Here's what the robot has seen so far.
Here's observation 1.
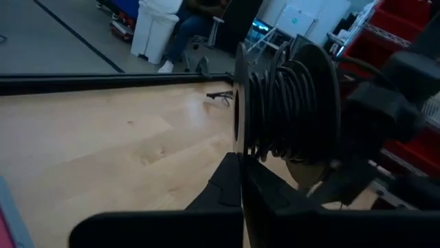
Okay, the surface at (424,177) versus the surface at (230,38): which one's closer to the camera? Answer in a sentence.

The surface at (424,177) is closest.

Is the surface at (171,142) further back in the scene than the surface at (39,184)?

Yes.

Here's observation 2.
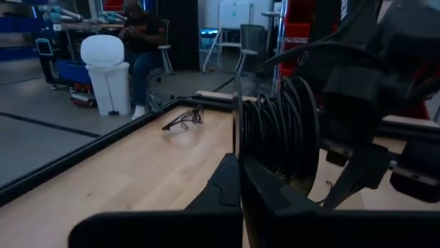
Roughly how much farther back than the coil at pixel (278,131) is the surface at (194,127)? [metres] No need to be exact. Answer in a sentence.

The surface at (194,127) is 0.43 meters farther back.

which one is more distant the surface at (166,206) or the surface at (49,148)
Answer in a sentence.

The surface at (49,148) sits farther back.

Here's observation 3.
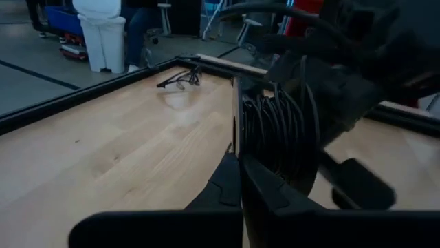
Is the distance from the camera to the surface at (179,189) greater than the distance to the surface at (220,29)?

No.

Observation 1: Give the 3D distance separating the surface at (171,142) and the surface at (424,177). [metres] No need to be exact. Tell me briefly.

~0.29 meters

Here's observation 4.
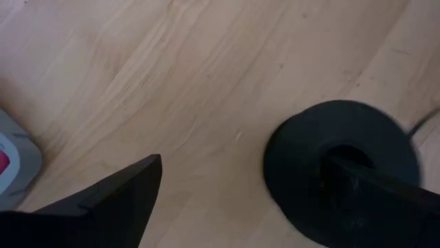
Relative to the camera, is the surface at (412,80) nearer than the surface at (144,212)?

No.

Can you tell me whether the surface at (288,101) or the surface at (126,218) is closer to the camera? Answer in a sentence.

Pretty sure it's the surface at (126,218).

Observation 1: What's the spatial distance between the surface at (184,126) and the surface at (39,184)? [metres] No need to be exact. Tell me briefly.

0.22 meters

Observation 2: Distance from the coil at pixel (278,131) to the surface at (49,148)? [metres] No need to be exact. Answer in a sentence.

The distance is about 2.42 meters.

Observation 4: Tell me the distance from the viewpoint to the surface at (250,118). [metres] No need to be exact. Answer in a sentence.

It's roughly 0.14 meters from the lens.

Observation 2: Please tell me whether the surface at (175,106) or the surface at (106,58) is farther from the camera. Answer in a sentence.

The surface at (106,58) is the farther one.

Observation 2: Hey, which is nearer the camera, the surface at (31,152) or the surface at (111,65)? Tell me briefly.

Looks like the surface at (31,152).

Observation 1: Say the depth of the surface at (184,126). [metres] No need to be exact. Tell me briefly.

Looks like 0.38 meters.

